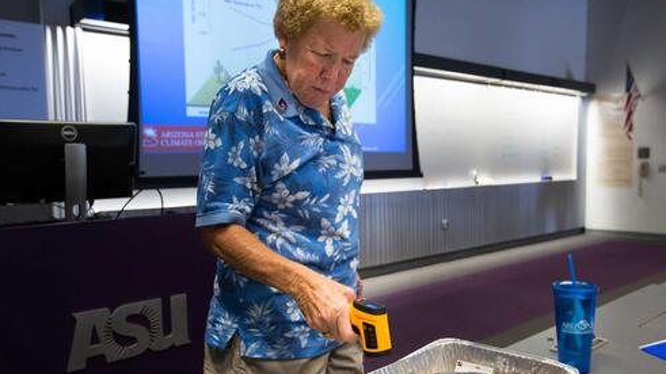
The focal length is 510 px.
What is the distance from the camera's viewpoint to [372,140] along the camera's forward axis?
3972 millimetres

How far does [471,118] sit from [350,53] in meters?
4.41

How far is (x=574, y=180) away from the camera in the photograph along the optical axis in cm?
637

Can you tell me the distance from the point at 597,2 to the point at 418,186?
371 cm

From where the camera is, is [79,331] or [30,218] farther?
[30,218]

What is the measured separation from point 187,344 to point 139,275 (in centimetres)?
34

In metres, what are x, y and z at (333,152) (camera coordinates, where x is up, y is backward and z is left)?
(0.06, -0.90, 0.00)

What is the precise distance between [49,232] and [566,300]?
1.58 m

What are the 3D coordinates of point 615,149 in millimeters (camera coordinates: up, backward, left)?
(459, -6361, -3467)

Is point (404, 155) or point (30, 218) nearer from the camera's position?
point (30, 218)

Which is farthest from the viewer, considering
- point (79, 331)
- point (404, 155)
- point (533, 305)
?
point (404, 155)

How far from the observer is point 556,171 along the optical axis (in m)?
6.17

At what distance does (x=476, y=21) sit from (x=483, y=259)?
2321mm

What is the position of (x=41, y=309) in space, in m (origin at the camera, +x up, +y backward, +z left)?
(-0.41, -1.70, 0.97)

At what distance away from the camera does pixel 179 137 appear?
9.59ft

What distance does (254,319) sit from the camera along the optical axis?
837 mm

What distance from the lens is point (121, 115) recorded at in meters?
2.92

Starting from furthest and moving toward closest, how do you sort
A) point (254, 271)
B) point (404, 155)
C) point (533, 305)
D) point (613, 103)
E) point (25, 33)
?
point (613, 103) > point (404, 155) > point (533, 305) > point (25, 33) > point (254, 271)

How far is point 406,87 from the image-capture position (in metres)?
4.14

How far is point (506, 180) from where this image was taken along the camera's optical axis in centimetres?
550

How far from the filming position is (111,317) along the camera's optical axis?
182 centimetres

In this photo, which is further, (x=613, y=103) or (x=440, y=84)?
(x=613, y=103)

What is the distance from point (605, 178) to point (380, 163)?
3885 mm
